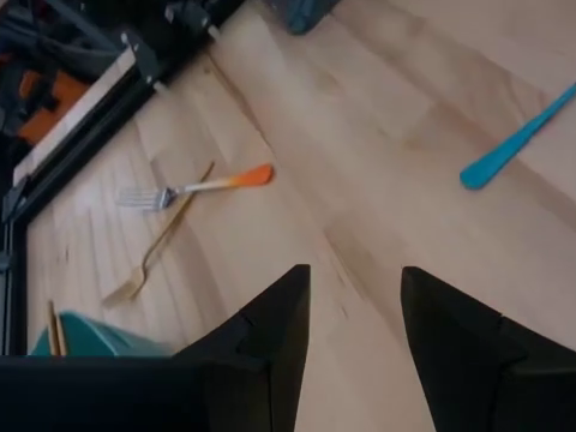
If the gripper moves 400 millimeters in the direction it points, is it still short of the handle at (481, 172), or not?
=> No
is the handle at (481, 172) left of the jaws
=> No
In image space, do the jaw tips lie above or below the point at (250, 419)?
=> Above
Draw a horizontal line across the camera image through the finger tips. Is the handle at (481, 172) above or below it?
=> Above
